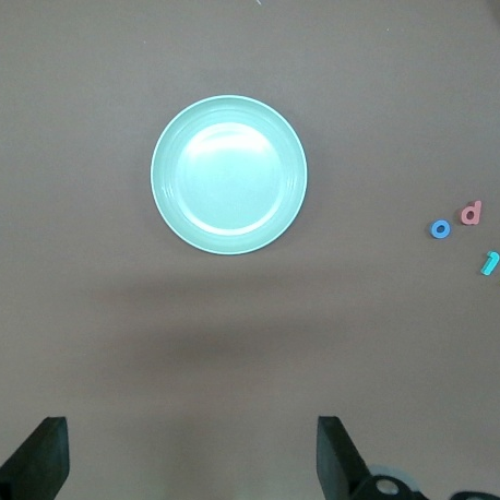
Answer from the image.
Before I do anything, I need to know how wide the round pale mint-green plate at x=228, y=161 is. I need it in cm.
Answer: 19.6 cm
